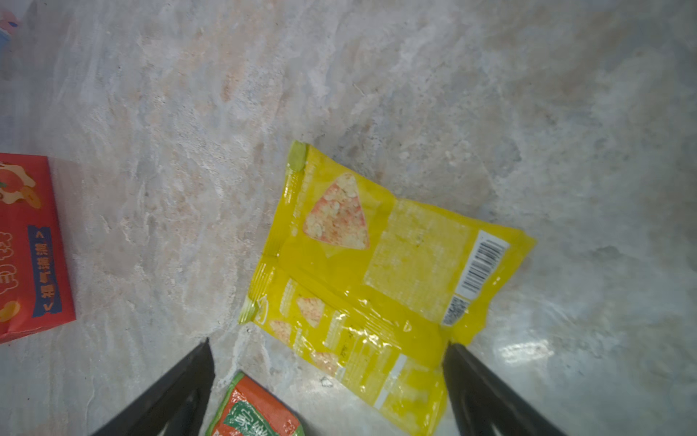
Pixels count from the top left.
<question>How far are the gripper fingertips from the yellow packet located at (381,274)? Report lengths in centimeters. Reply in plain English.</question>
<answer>Roughly 5.2 cm.</answer>
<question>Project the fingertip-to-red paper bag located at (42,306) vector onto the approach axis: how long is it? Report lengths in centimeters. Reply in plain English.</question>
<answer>14.8 cm in the pointing direction.</answer>
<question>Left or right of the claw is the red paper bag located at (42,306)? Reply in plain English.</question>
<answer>Left, I think.</answer>
